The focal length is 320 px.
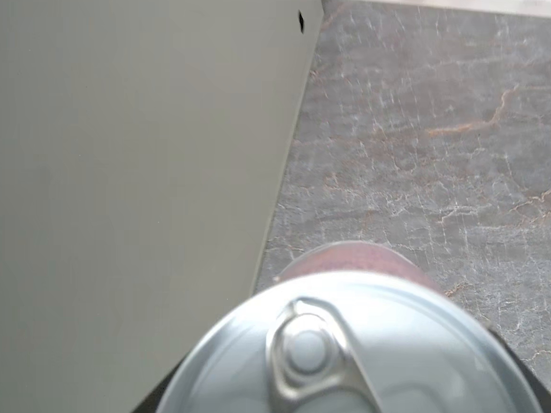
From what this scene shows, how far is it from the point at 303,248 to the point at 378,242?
0.08 meters

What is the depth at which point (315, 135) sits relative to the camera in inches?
14.58

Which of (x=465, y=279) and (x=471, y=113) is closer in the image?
(x=465, y=279)

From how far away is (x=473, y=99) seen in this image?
0.33 meters

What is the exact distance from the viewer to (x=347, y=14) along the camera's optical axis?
0.40 m

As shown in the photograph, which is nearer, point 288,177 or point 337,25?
point 288,177

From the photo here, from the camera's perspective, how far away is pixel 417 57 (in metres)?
0.36

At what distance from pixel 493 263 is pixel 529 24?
289 millimetres

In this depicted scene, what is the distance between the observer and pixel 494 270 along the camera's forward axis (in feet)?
0.93

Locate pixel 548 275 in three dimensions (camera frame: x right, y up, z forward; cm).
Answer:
(25.9, -6.4, 26.6)

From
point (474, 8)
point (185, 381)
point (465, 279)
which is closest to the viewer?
point (185, 381)

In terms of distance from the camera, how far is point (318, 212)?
348mm

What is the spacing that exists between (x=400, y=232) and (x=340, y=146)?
113 millimetres

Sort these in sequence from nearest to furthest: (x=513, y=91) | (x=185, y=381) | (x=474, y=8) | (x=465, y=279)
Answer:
(x=185, y=381)
(x=465, y=279)
(x=513, y=91)
(x=474, y=8)

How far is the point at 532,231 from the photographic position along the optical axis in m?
0.28

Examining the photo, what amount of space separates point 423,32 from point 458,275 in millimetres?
282

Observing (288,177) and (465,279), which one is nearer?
(465,279)

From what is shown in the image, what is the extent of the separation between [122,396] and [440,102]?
0.36 m

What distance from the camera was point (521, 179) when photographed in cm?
29.1

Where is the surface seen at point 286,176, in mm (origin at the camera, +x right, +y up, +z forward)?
(15, 33, 369)

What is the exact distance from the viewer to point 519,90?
0.31 m

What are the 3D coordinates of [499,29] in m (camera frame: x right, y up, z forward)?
(0.278, 0.208, 0.335)

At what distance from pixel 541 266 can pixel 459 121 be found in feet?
0.53
